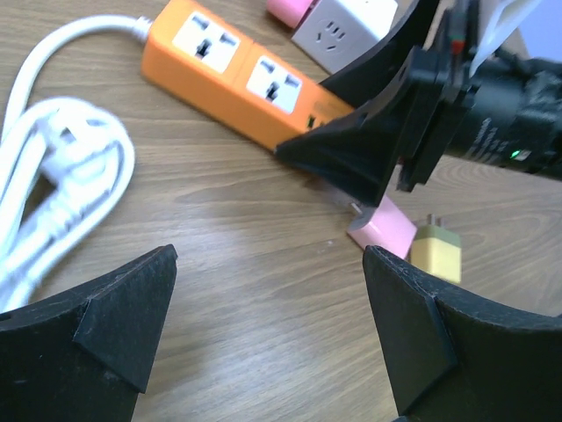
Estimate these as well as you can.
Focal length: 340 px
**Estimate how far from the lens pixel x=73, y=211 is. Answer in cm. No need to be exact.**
I'd estimate 16 cm.

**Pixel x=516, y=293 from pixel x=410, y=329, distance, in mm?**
roughly 362 mm

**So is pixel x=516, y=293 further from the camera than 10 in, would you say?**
Yes

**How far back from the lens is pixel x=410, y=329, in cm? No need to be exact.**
It's about 10 cm away.

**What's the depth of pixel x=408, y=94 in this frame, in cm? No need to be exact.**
Roughly 15 cm.

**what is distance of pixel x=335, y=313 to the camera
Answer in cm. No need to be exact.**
I'd estimate 25 cm.

